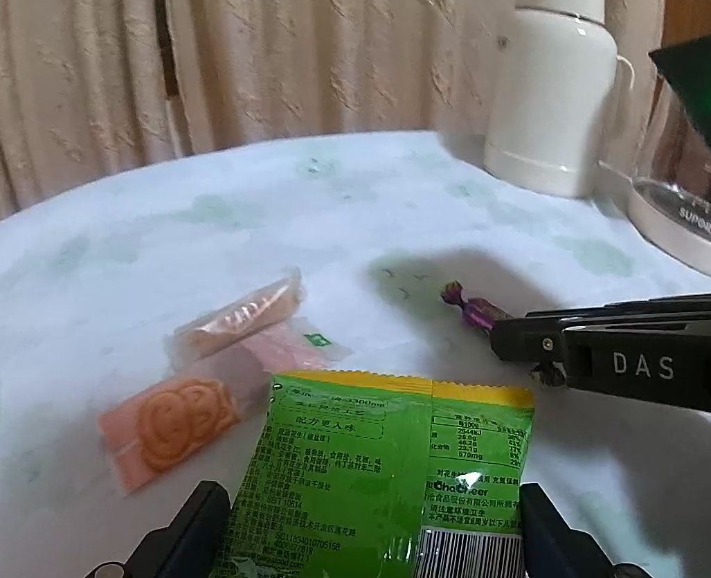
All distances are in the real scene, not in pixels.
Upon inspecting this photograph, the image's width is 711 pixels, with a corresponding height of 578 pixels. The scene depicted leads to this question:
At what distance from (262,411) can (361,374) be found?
0.057m

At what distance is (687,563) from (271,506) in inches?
6.14

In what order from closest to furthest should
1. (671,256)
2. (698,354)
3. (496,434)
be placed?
(698,354), (496,434), (671,256)

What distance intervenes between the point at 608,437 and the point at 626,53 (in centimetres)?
122.3

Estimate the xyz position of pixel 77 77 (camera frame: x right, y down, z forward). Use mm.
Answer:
(-522, -438, 618)

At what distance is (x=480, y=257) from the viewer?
27.4 centimetres

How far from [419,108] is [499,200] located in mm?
638

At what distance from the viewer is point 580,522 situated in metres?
0.121

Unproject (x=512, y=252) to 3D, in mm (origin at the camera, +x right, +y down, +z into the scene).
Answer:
(108, -28, 283)

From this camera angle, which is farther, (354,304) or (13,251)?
(13,251)

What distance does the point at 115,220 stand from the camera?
0.343 meters

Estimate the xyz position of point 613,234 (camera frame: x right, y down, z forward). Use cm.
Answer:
(21.7, -5.6, 31.6)

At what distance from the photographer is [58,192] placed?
0.705 metres

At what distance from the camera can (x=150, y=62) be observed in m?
0.626

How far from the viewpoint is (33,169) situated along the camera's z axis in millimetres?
630

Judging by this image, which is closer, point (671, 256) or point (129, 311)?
point (129, 311)

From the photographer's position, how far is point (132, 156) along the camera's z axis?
2.343 ft

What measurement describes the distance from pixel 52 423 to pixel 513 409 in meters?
0.205

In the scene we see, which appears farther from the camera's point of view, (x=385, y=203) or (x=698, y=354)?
(x=385, y=203)

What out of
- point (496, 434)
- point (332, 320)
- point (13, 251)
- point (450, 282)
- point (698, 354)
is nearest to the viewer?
point (698, 354)

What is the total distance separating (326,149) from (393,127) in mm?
587

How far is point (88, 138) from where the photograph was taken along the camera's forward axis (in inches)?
27.15

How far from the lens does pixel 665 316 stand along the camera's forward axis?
108 millimetres
